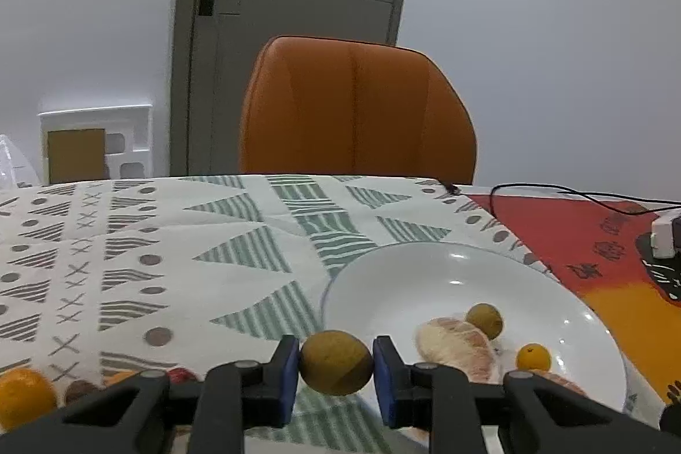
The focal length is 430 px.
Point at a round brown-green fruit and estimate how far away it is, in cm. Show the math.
Position in the image: (335, 362)
Edges: (332, 395), (340, 331)
Span in pixels = sqrt((340 - 332)^2 + (395 - 331)^2) = 64 px
Physical span: about 2.1 cm
Depth = focal length * physical span / span in pixels = 430 * 2.1 / 64 = 14.1 cm
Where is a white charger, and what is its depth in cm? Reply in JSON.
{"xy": [664, 237], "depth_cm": 48.5}
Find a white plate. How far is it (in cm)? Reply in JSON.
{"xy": [401, 274], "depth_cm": 32.1}
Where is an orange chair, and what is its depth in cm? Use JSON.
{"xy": [357, 112], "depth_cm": 80.2}
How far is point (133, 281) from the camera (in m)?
0.297
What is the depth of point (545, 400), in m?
0.086
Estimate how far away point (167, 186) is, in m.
0.455
